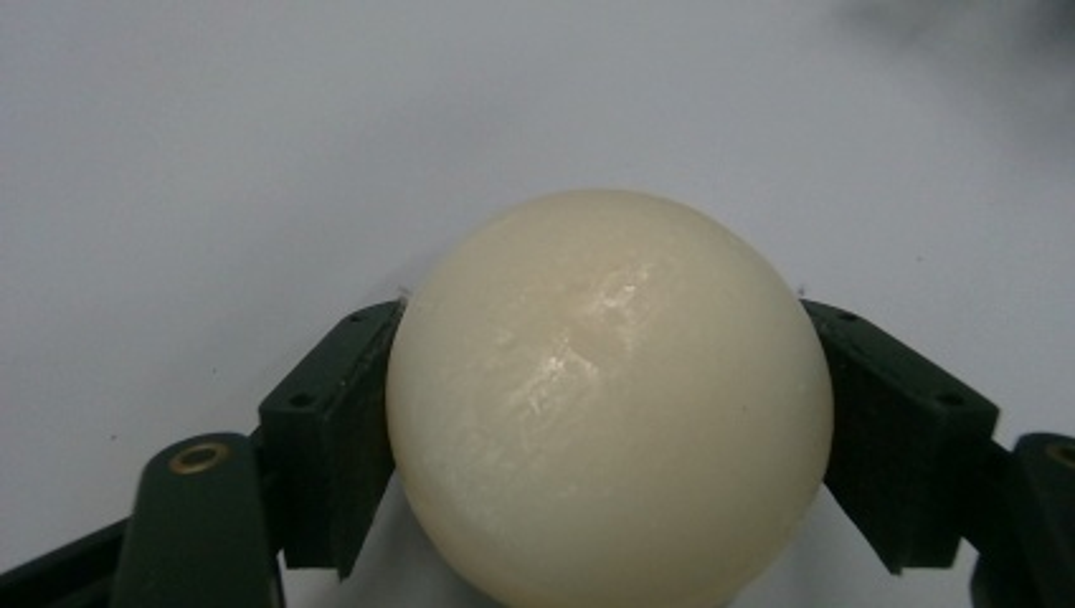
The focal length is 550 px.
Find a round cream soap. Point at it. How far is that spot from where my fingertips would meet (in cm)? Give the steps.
Where the fingertips would meet: pixel (584, 340), depth: about 11.4 cm
Round cream soap: pixel (609, 393), depth: about 6.7 cm
Ahead = object depth - fingertip depth = 6.7 - 11.4 = -4.7 cm
Right of the fingertips: about -0.1 cm
Down from the fingertips: about 0.4 cm
Total distance = sqrt(ahead^2 + right^2 + down^2) = sqrt((-4.7)^2 + (-0.1)^2 + 0.4^2) = 4.7 cm
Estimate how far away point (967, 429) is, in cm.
6.5
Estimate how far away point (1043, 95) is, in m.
0.16
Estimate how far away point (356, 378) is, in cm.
7.3
